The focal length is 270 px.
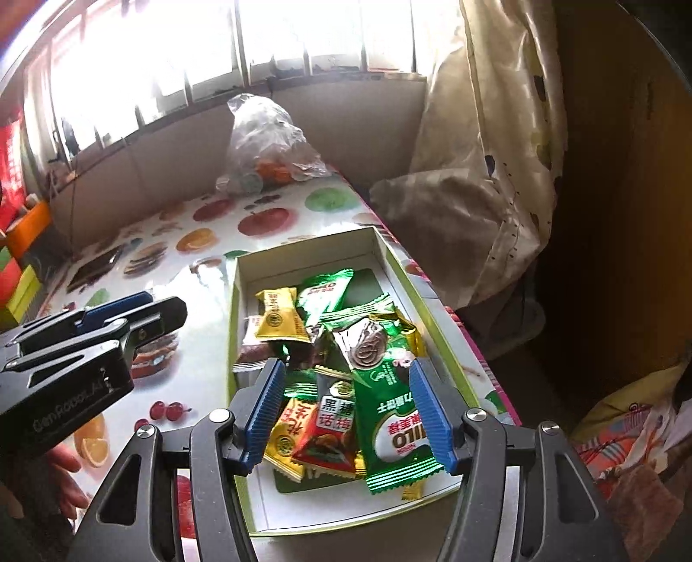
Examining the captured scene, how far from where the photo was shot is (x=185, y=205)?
489 mm

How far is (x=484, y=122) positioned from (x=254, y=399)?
1.827 feet

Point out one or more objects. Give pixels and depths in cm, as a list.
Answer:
- green packet (396, 426): 12.1 cm

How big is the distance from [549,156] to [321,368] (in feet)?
1.80

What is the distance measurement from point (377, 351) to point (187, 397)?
0.16 metres

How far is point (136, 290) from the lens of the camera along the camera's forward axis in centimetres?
29.6

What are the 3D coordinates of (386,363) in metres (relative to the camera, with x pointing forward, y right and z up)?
(0.150, 0.024, -0.040)

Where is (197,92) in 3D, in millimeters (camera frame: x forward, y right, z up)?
(407, -337, 463)

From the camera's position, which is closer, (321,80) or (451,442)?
(451,442)

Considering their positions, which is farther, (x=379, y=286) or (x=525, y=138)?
(x=525, y=138)

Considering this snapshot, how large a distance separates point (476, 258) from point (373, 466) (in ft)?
1.60

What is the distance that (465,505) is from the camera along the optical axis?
4.2cm

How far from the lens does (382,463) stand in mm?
110

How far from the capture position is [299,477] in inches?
5.23

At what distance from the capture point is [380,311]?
183 millimetres

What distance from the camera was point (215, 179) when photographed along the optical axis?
52.3 cm

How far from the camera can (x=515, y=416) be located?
154 millimetres

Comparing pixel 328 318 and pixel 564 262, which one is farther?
pixel 564 262
